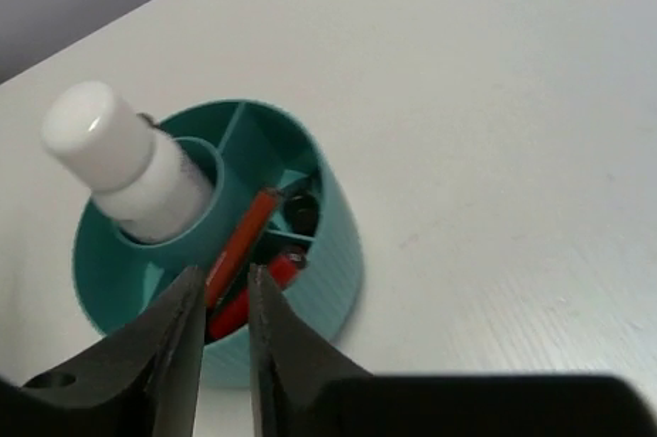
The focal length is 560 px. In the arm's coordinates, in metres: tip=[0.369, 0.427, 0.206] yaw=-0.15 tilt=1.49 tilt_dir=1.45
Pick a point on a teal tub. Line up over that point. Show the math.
Teal tub: pixel (324, 283)
Going straight down, the gripper lands at: (371, 433)
Offset right in the image ≈ -0.001 m
Offset up in the image ≈ 0.052 m
Image right, in the arm's axes = (cos(yaw), sin(yaw)) = (cos(-0.15), sin(-0.15)) = (0.989, -0.149)
Image up, in the arm's axes = (-sin(yaw), cos(yaw)) = (0.149, 0.989)
Move = offset right · image right + offset up · image up = -0.001 · (0.989, -0.149) + 0.052 · (0.149, 0.989) = (0.007, 0.052) m
Goal = tip + move = (0.369, 0.427) + (0.007, 0.052) = (0.376, 0.479) m
Length of the move = √(0.007² + 0.052²) = 0.052 m
Lined up to begin with (within 0.02 m)? 0.052 ≥ 0.02, so no
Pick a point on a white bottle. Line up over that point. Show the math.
White bottle: pixel (124, 153)
Going straight down, the gripper lands at: (371, 433)
Offset right in the image ≈ -0.052 m
Offset up in the image ≈ 0.072 m
Image right, in the arm's axes = (cos(yaw), sin(yaw)) = (cos(-0.15), sin(-0.15)) = (0.989, -0.149)
Image up, in the arm's axes = (-sin(yaw), cos(yaw)) = (0.149, 0.989)
Move = offset right · image right + offset up · image up = -0.052 · (0.989, -0.149) + 0.072 · (0.149, 0.989) = (-0.041, 0.079) m
Goal = tip + move = (0.369, 0.427) + (-0.041, 0.079) = (0.328, 0.506) m
Length of the move = √((-0.041)² + 0.079²) = 0.089 m
Lined up to begin with (within 0.02 m)? 0.089 ≥ 0.02, so no
